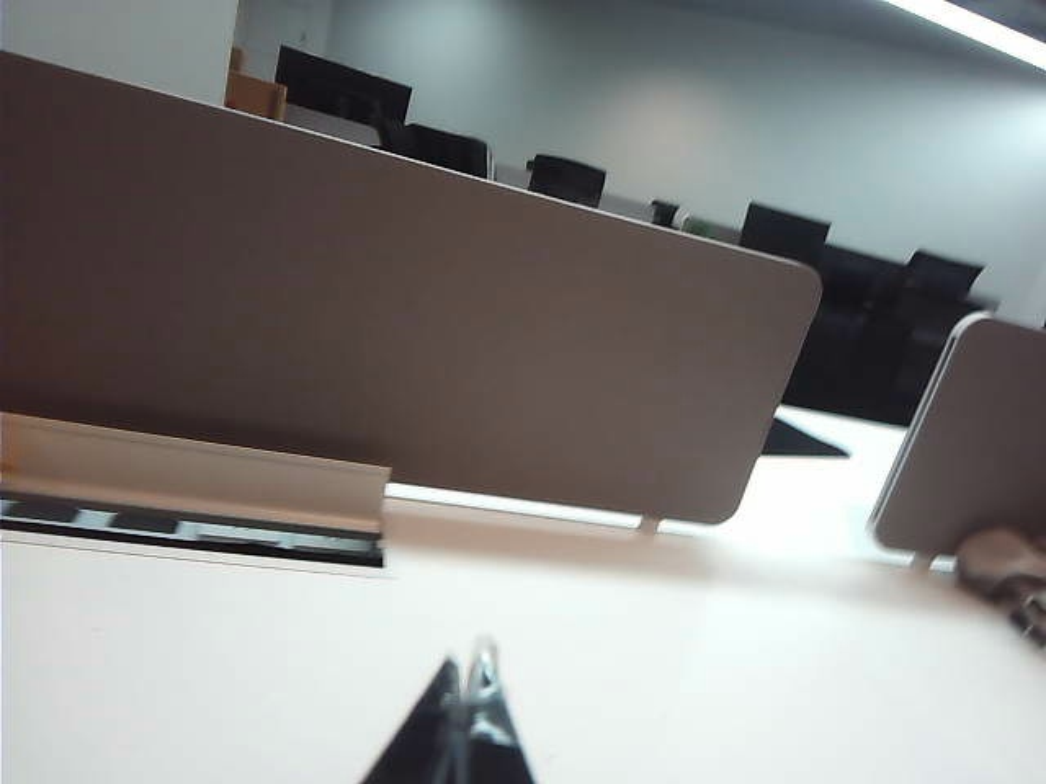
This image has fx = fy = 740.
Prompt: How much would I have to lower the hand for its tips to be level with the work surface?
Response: about 301 millimeters

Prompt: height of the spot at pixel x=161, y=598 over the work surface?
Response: about 0 millimeters

